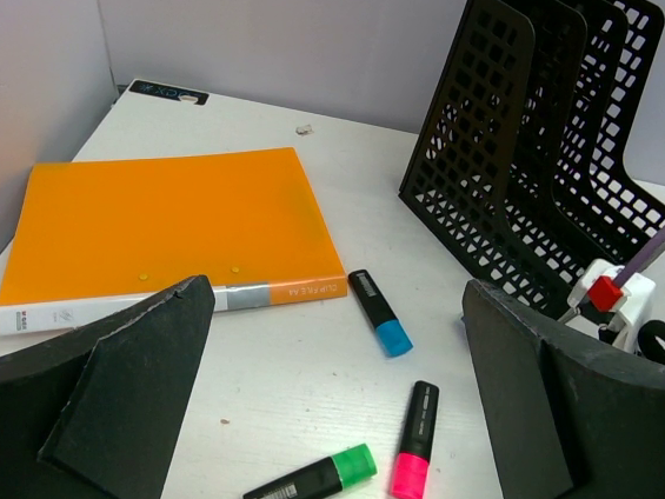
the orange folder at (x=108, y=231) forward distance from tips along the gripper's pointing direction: 222 millimeters.
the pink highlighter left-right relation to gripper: Right.
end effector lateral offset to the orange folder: Left: 249 millimeters.
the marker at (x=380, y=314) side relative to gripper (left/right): Right.
